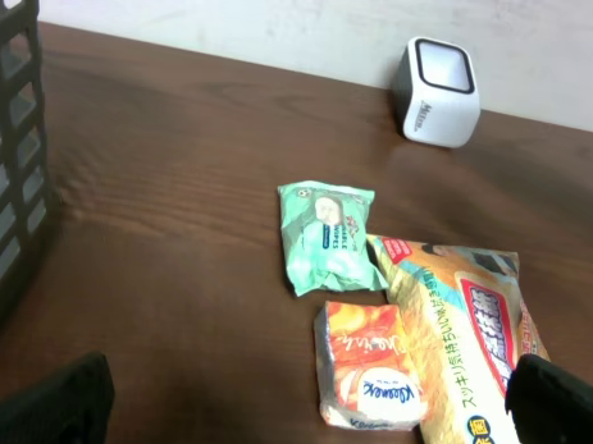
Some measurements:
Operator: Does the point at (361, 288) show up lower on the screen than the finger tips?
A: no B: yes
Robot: A
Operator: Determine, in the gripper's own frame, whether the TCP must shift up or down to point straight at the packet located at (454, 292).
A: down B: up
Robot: A
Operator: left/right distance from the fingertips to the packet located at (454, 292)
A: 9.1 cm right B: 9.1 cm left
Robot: A
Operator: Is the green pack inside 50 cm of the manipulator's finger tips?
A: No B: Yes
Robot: B
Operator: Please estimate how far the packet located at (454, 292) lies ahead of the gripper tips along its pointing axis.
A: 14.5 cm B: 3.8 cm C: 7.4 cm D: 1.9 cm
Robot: A
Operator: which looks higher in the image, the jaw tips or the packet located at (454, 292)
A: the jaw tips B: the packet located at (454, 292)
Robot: B
